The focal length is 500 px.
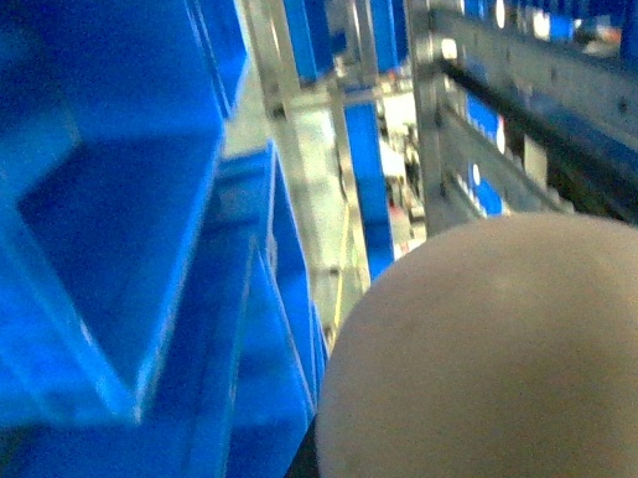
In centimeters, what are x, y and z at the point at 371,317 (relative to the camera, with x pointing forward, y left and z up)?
(8.2, -0.9, -1.3)

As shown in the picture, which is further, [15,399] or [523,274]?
[15,399]

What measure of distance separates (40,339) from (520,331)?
0.19 meters

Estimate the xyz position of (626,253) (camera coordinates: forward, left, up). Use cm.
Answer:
(7.2, -4.5, -0.2)

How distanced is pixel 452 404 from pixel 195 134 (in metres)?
0.57

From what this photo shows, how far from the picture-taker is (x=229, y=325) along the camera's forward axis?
1.492 feet

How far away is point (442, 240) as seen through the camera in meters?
0.09

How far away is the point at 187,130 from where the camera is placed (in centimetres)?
60.1

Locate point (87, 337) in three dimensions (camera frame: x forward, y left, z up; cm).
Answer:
(21.7, 9.9, -4.2)

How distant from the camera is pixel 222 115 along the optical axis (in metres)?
0.61

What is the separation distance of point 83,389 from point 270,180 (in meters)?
0.63

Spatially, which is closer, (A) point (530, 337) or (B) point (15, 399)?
(A) point (530, 337)

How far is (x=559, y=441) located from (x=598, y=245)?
3.0cm

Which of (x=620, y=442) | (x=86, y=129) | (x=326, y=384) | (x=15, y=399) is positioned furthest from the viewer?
(x=86, y=129)

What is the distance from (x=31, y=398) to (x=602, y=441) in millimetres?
234

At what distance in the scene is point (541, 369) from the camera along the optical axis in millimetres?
63

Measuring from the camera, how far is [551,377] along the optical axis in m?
0.06

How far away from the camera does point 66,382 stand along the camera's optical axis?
214mm

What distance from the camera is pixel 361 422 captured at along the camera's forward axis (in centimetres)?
7.3

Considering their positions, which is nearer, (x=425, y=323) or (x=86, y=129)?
(x=425, y=323)

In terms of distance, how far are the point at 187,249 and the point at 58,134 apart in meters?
0.30

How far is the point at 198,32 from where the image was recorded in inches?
22.96

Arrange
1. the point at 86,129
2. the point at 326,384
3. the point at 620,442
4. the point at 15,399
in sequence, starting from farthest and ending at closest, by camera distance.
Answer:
the point at 86,129
the point at 15,399
the point at 326,384
the point at 620,442
